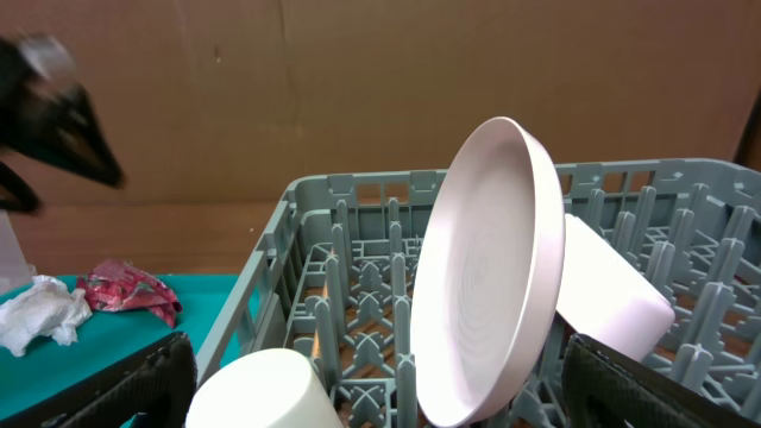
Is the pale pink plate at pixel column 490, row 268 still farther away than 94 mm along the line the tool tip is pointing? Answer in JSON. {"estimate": true}
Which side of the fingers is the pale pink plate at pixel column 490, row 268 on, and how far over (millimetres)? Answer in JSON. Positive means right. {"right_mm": 73}
